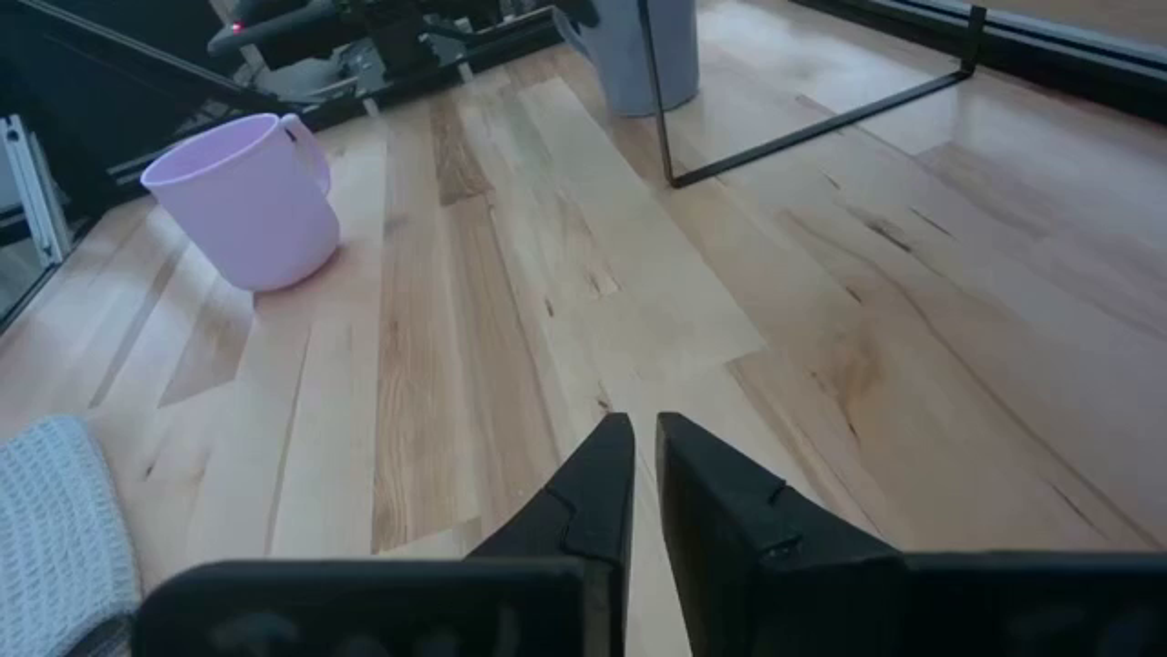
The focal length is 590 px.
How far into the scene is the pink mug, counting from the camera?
I'd say 13.5 inches.
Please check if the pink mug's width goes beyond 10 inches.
no
